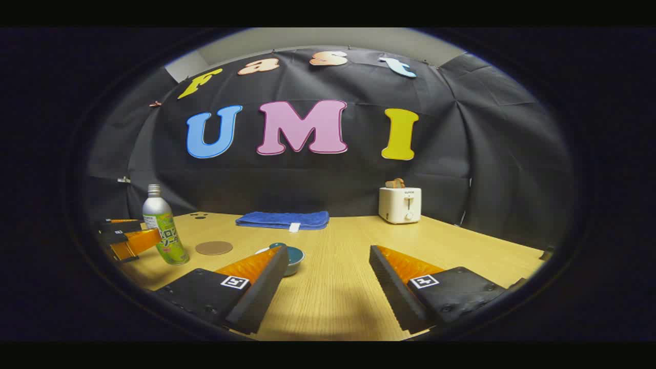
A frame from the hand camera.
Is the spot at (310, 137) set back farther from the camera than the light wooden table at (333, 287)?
yes
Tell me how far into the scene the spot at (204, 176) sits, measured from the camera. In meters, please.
It's about 0.554 meters away.
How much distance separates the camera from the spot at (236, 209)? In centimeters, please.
The spot at (236, 209) sits about 65.1 centimeters away.
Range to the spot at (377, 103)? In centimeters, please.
Roughly 54.5 centimeters.
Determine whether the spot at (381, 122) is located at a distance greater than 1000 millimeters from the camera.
no
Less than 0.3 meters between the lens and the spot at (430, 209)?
no
